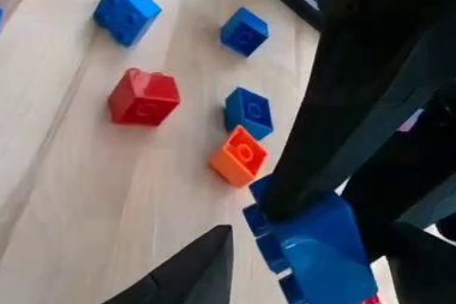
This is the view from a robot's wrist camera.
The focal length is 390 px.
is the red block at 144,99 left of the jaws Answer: Yep
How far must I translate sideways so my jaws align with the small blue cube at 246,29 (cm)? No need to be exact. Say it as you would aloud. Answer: Three centimetres left
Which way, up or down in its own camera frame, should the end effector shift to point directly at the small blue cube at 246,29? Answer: Up
